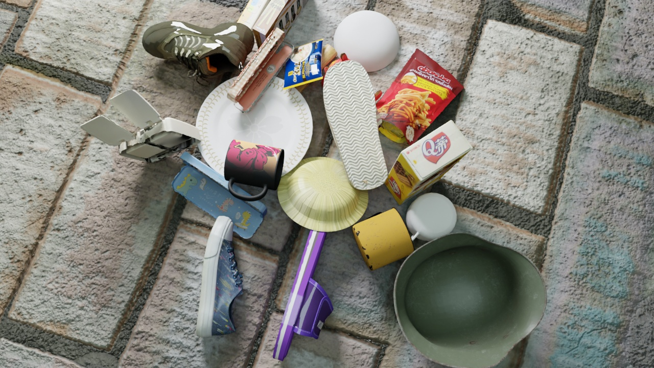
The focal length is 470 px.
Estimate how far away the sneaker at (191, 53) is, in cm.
99.0
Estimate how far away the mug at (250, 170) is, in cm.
89.9
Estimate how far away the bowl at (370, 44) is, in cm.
104.2
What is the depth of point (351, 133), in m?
0.917
